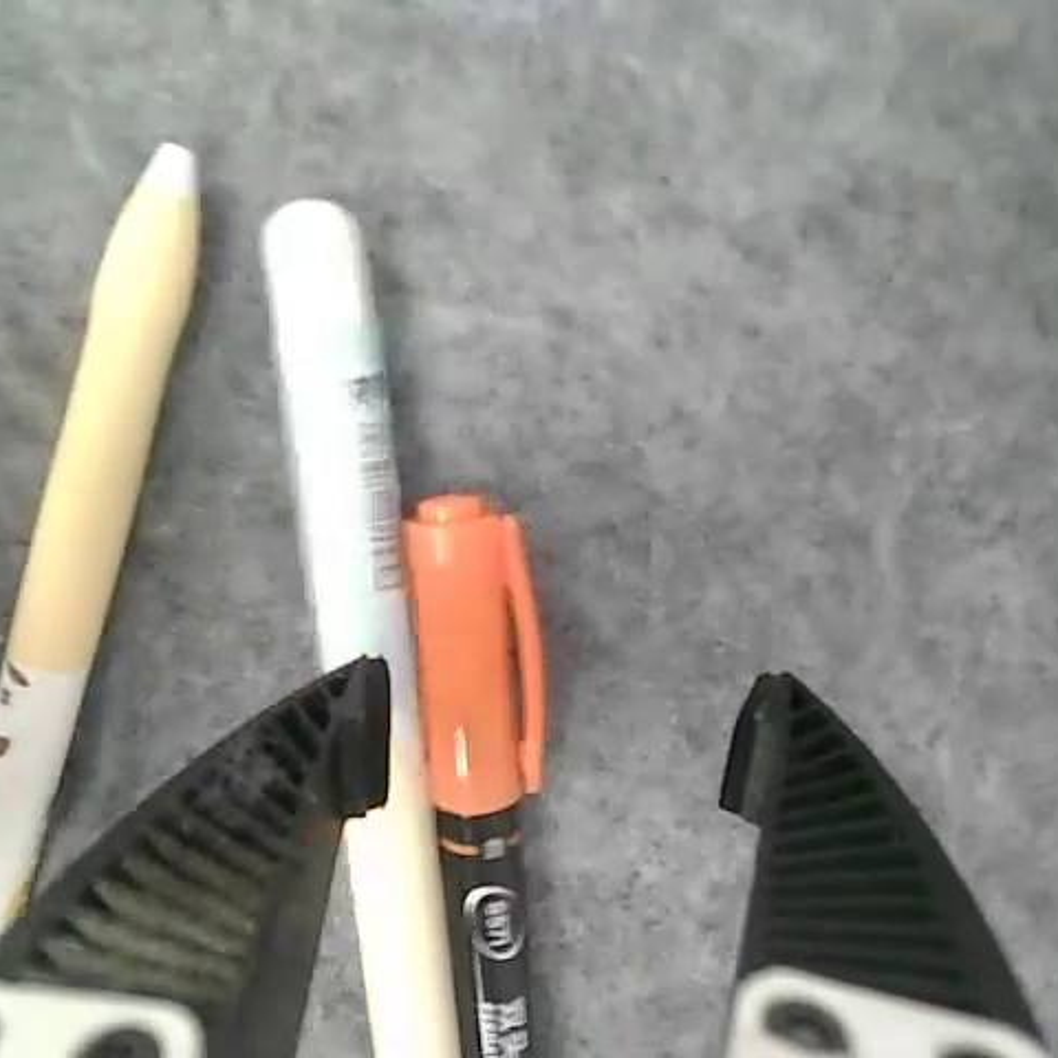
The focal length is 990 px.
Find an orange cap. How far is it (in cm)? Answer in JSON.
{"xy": [477, 638], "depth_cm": 12.8}
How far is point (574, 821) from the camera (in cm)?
14.2
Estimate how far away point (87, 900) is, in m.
0.087
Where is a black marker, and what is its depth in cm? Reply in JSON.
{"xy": [490, 962], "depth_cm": 13.5}
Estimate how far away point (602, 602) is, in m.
0.138
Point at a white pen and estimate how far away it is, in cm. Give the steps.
Location: (329, 419)
Edges: (317, 636), (408, 625)
Size in the image = sqrt((408 - 317)^2 + (636 - 625)^2) = 92 px
Physical size: about 1.3 cm
Depth = focal length * physical size / size in the image = 990 * 1.3 / 92 = 14.0 cm
